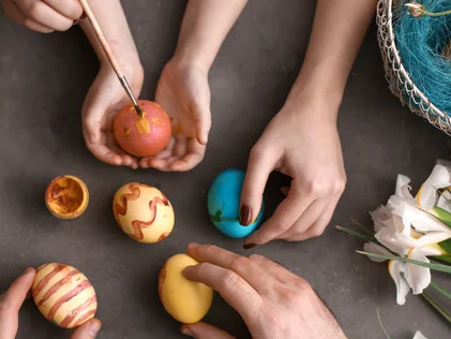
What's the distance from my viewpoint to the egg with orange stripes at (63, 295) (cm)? 58.2 centimetres from the camera.
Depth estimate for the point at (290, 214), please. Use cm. Approximately 59.3 centimetres.
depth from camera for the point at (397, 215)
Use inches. It's about 23.5 inches away.
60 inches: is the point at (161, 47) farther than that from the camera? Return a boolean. False
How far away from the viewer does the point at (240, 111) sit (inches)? I'd estimate 25.3 inches.
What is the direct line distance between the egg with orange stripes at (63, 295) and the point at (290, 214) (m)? It comes to 0.183 metres.
